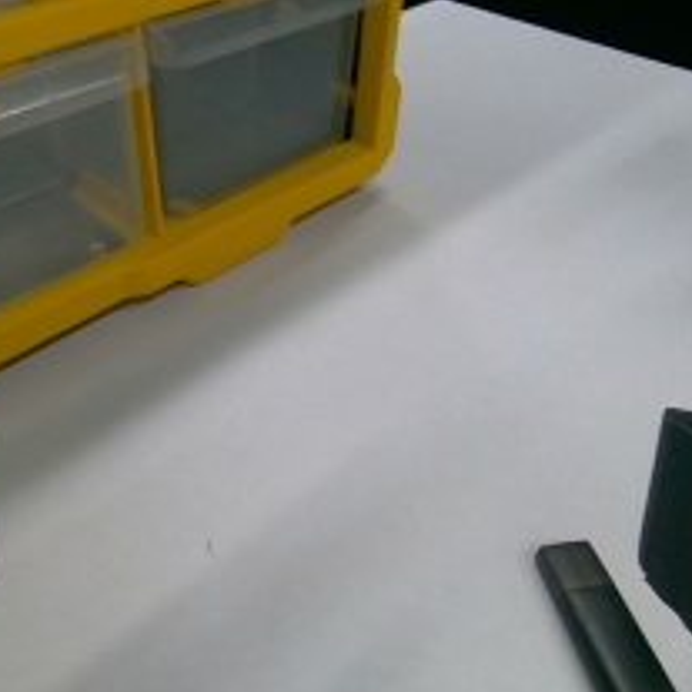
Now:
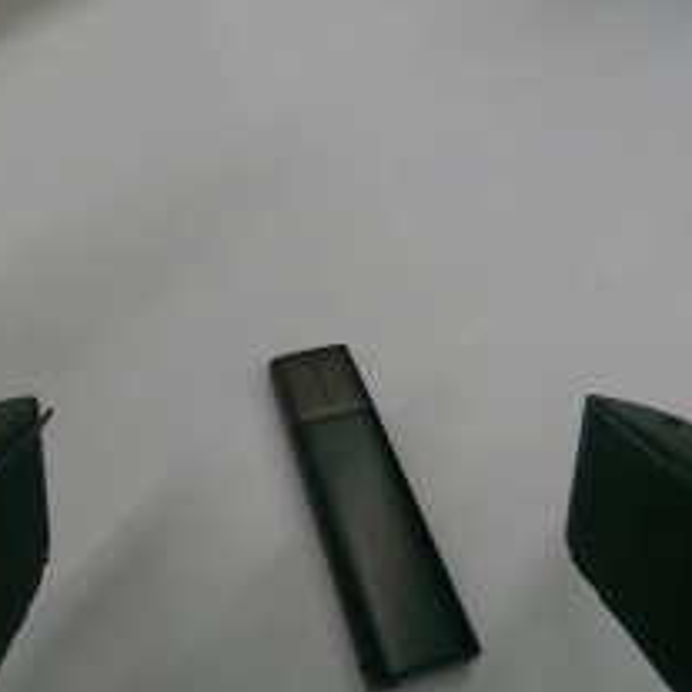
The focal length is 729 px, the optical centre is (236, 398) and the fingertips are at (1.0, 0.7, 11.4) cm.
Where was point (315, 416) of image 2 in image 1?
[574, 587]
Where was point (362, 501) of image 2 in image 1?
[614, 645]
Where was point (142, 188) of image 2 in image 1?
[428, 420]
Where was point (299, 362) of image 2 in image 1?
[558, 550]
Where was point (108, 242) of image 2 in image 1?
[411, 457]
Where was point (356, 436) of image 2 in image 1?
[604, 603]
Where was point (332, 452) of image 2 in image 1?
[589, 613]
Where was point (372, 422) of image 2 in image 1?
[615, 595]
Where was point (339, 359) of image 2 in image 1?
[586, 551]
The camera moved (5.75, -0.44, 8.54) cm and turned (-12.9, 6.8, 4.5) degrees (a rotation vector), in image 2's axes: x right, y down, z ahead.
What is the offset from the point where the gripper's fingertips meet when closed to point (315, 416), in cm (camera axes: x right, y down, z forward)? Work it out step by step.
Match in image 1: (574, 587)
Lens distortion: small
With the camera's turn undone = (574, 587) rotated by (12.9, -6.8, -4.5) degrees = (473, 393)
Parallax in x = 473 − 315 = 158 px
Pixels from centre = 473 − 236 = 237 px
Depth = (focal length × move right − pixels from centre × move ahead) / parallax = (729 × 5.75 − 237 × 8.54) / 158 = (4191.75 − 2023.98) / 158 = 2167.77 / 158 = 13.7 cm
Right of the camera = (x − centre x) × depth / focal length = (315 − 236) × 13.7 / 729 = 1.5 cm
Down from the camera = (y − centre y) × depth / focal length = (416 − 398) × 13.7 / 729 = 0.3 cm
Offset = (right, down, depth) − fingertips = (1.5, 0.3, 13.7) − (1.0, 0.7, 11.4) = (0.5, -0.4, 2.3) cm
Between the fingers? no
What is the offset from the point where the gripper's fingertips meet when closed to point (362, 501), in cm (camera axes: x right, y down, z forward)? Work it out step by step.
Match in image 1: (614, 645)
Lens distortion: small
With the camera's turn undone = (614, 645) rotated by (12.9, -6.8, -4.5) degrees = (507, 441)
Parallax in x = 507 − 362 = 145 px
Pixels from centre = 507 − 236 = 271 px
Depth = (focal length × move right − pixels from centre × move ahead) / parallax = (729 × 5.75 − 271 × 8.54) / 145 = (4191.75 − 2314.34) / 145 = 1877.41 / 145 = 12.9 cm
Right of the camera = (x − centre x) × depth / focal length = (362 − 236) × 12.9 / 729 = 2.2 cm
Down from the camera = (y − centre y) × depth / focal length = (501 − 398) × 12.9 / 729 = 1.8 cm
Offset = (right, down, depth) − fingertips = (2.2, 1.8, 12.9) − (1.0, 0.7, 11.4) = (1.2, 1.1, 1.5) cm
Between the fingers? maybe
